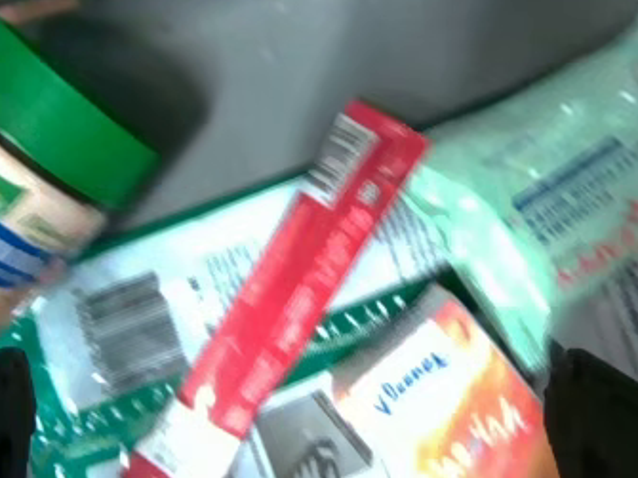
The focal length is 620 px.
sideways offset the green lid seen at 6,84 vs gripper 7.4 centimetres left.
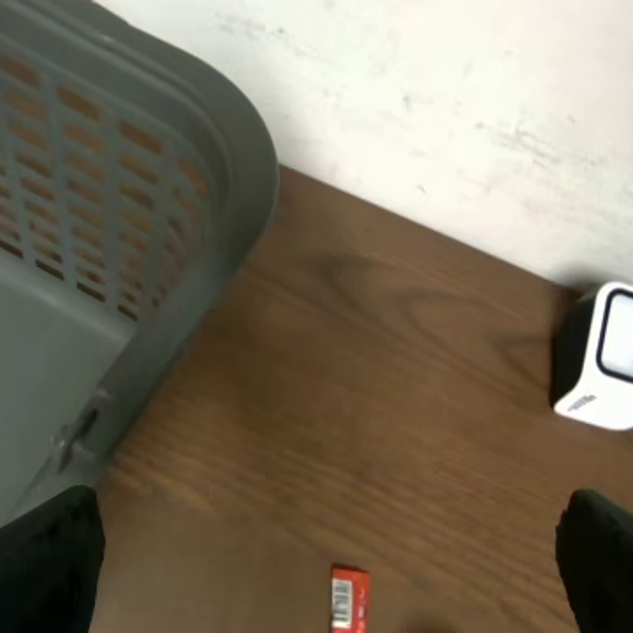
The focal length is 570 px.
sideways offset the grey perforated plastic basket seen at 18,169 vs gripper 20.6 centimetres left.
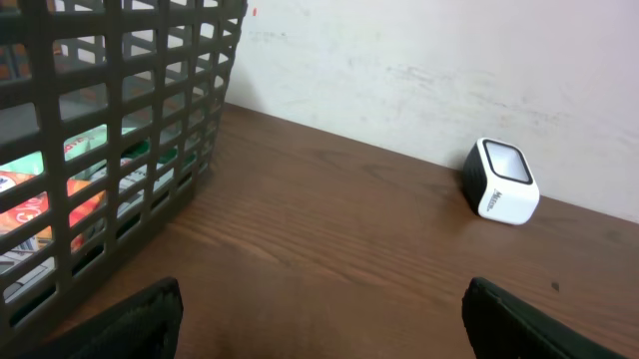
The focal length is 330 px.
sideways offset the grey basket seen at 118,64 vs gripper 10.2 centimetres left.
